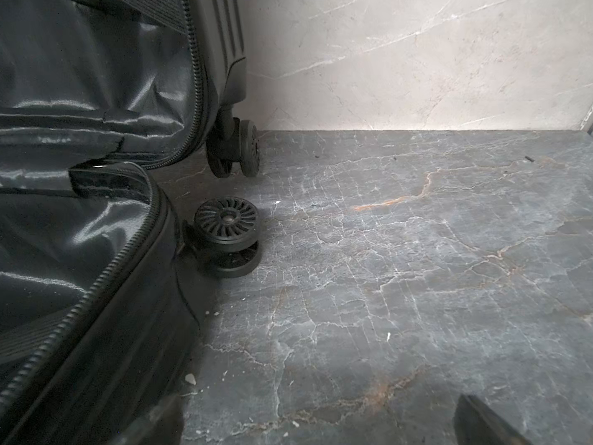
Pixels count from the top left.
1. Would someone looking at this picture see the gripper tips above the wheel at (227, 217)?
No.
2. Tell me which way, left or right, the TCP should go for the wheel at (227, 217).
Left.
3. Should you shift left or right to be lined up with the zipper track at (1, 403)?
Left.
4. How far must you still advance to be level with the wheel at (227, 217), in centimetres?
15.0 cm.
